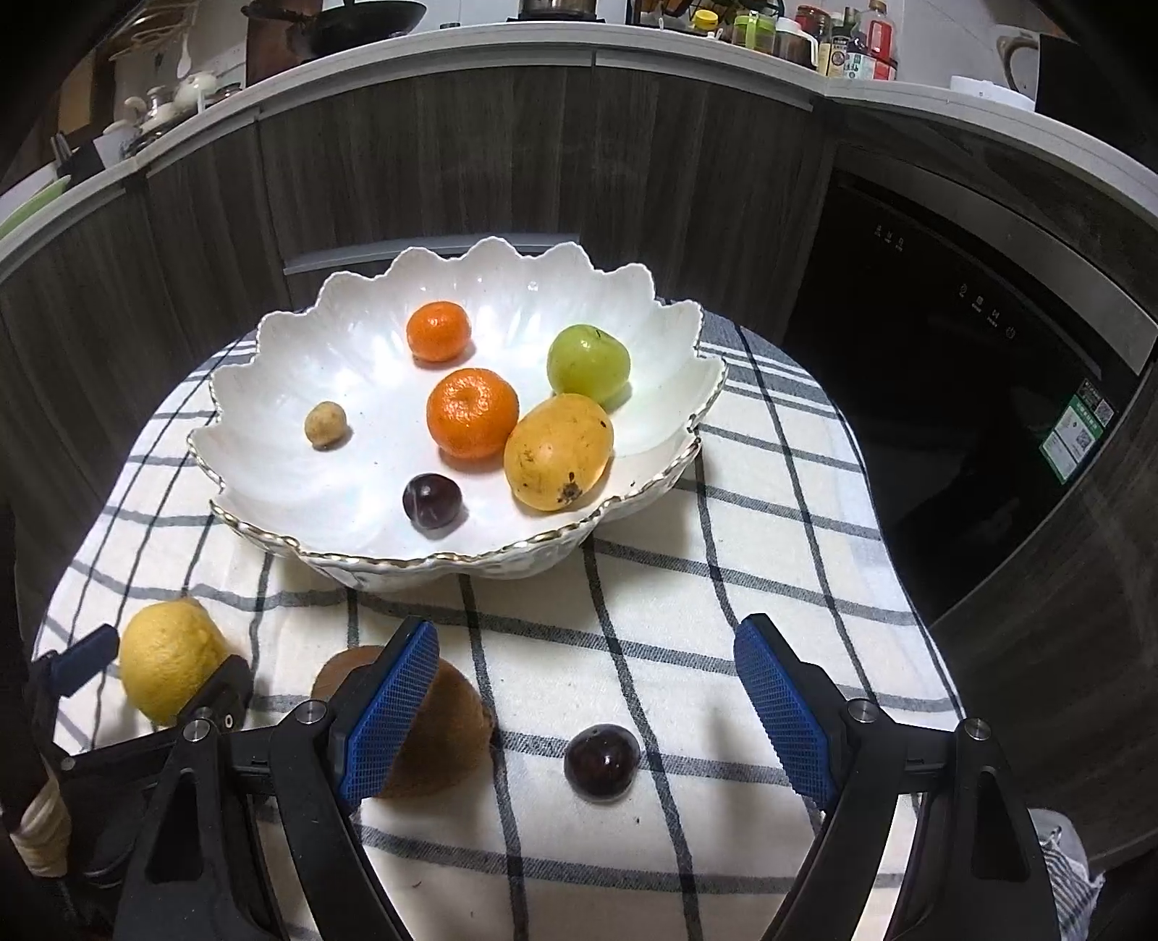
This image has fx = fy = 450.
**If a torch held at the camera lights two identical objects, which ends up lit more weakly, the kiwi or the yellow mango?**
The yellow mango.

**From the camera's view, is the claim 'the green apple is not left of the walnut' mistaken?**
No.

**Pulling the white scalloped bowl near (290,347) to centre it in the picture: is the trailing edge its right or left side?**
Left.

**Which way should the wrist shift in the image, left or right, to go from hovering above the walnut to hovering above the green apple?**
Right.

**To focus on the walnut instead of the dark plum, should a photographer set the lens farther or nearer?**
Farther.

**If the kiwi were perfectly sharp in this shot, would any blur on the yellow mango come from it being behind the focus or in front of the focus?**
Behind the focus.

